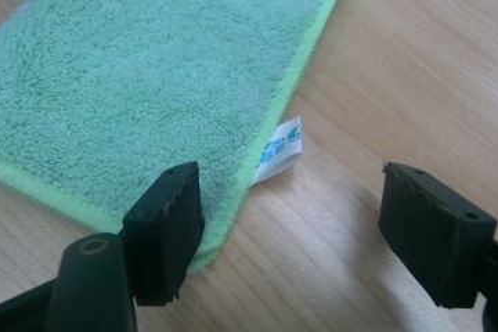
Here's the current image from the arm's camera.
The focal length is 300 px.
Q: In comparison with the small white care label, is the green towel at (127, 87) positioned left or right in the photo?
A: Left.
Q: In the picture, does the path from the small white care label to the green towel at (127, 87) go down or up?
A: Up.
